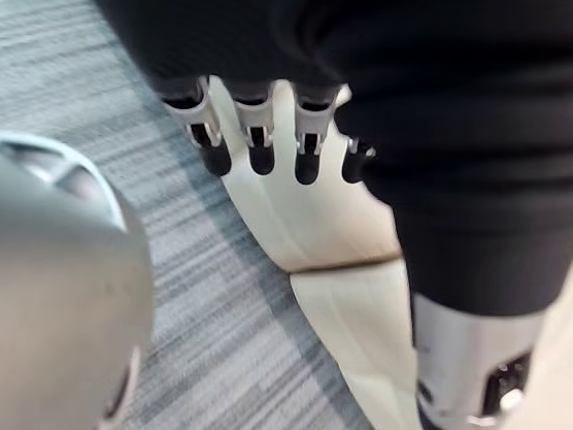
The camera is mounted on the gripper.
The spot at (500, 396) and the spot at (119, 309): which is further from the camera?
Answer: It's the spot at (119, 309).
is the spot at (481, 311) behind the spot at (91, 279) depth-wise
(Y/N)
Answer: N
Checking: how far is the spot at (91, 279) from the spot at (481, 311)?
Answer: Looks like 109 millimeters.
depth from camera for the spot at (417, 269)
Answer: Around 58 millimeters.
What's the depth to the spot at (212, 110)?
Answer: Roughly 144 millimeters from the viewpoint.
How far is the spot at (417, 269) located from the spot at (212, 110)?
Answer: Just about 117 millimeters.
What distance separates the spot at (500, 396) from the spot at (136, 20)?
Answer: About 109 millimeters apart.
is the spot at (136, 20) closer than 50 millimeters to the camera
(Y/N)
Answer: N
